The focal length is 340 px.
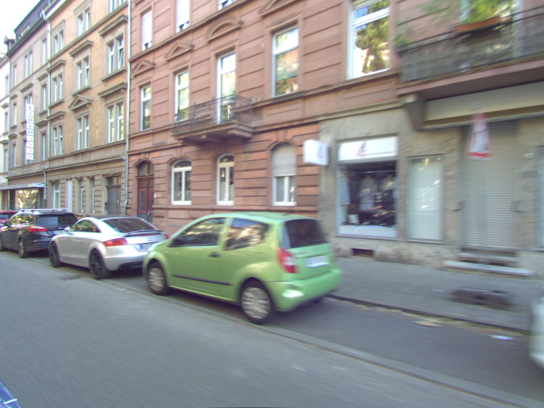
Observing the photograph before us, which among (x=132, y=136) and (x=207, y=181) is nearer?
(x=207, y=181)

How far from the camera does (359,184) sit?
38.1ft

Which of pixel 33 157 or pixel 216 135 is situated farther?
pixel 33 157

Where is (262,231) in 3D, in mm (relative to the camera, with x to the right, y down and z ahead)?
(-121, 349, 4438)

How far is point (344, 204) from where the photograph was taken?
9807mm

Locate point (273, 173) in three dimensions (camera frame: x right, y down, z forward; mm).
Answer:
(28, -989, 11390)

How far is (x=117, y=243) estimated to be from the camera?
710 centimetres

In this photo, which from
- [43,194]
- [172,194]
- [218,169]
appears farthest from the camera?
[43,194]

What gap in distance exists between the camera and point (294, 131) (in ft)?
34.7

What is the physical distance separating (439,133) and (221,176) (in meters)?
7.81

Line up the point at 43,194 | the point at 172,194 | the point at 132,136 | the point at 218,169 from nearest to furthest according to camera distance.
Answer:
the point at 218,169
the point at 172,194
the point at 132,136
the point at 43,194

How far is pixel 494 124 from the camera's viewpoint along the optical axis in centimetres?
771

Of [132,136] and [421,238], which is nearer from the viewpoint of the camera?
[421,238]

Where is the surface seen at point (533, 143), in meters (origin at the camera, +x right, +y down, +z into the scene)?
(5.18, -1.18, 7.06)

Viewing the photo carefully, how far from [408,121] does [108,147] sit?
49.9ft

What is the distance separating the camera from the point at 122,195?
16683 mm

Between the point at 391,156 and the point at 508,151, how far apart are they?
7.68ft

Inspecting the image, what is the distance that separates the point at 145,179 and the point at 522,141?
14.3 metres

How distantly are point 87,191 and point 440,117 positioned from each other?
61.7ft

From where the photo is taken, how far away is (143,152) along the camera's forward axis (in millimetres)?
15700

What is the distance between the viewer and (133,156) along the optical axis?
16.4 metres

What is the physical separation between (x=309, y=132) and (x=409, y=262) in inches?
178

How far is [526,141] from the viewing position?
714cm
